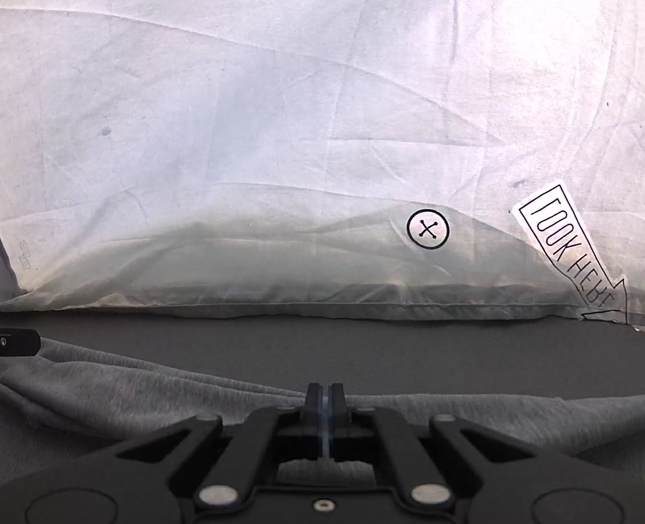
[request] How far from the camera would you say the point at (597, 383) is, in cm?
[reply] 18 centimetres
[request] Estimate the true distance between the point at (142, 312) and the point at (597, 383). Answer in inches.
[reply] 13 inches
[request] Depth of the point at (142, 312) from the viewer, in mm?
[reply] 253 millimetres
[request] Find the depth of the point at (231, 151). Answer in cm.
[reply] 20 centimetres
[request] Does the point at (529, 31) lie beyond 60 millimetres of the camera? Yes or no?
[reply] Yes
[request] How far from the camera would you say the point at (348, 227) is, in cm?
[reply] 25 centimetres
